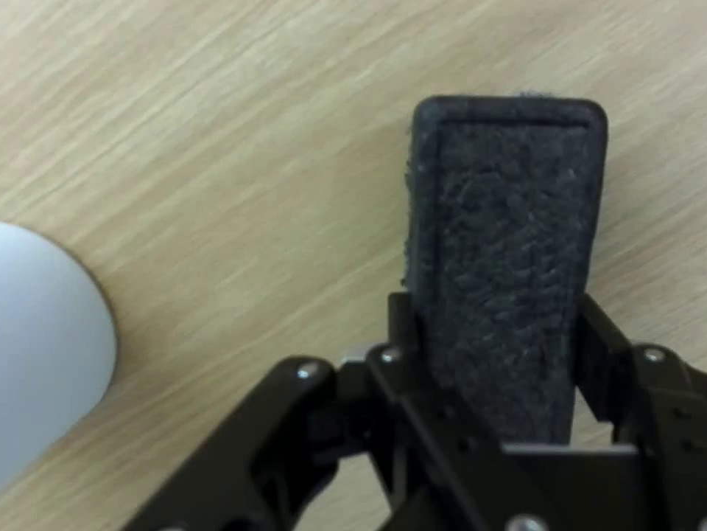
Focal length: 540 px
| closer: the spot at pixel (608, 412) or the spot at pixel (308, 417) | the spot at pixel (308, 417) |
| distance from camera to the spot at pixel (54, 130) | 8.0 inches |
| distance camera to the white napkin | not in the image |
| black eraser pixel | (506, 222) |
